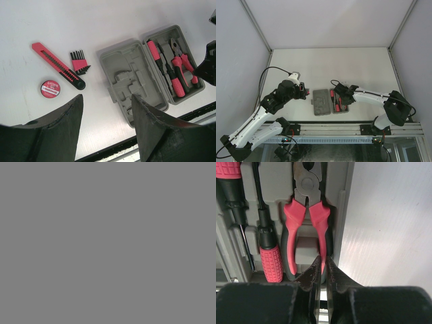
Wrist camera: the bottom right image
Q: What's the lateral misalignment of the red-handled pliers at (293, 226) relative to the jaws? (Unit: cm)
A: 2.9 centimeters left
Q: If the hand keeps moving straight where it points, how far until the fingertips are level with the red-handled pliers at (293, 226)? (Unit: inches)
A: 0.5 inches
